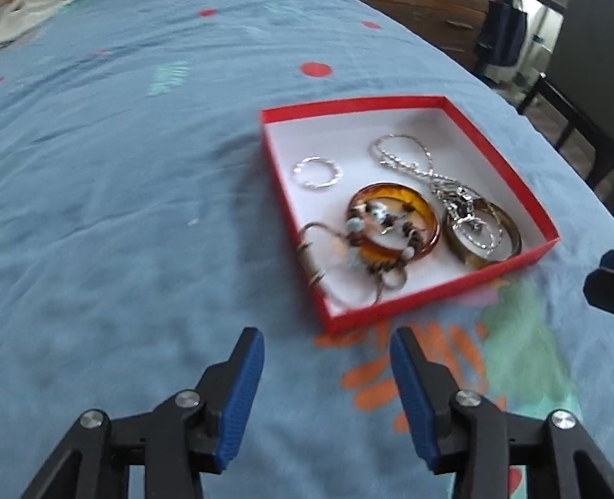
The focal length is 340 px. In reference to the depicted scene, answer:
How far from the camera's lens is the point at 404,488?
15.3 cm

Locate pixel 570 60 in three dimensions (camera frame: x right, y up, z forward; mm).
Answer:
(771, 567, 642)

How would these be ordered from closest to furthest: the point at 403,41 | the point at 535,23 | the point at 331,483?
the point at 331,483 → the point at 403,41 → the point at 535,23

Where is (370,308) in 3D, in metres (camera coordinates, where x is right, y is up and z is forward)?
(0.036, -0.034, 0.189)

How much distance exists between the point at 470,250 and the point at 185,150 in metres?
0.27

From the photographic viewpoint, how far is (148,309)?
202 millimetres

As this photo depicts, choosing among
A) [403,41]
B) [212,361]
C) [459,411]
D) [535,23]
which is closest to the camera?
[459,411]

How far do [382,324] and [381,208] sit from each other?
0.10 meters

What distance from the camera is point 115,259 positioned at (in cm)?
22.2

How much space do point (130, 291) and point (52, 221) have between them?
0.13 meters

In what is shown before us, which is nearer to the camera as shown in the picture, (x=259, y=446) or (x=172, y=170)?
(x=259, y=446)

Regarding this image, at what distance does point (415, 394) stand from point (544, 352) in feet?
0.63

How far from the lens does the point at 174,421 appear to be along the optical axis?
0.07 meters

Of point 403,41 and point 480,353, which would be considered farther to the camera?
point 403,41

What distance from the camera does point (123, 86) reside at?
371 millimetres

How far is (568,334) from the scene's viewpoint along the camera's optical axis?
203 millimetres

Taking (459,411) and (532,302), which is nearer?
(459,411)

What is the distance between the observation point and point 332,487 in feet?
0.51

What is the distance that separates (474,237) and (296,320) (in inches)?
6.44

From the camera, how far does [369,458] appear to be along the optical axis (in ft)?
0.54

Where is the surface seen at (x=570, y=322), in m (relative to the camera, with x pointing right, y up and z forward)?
(0.214, -0.061, 0.208)

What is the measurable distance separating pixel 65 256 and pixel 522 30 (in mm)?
1869

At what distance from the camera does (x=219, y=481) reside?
0.494 ft
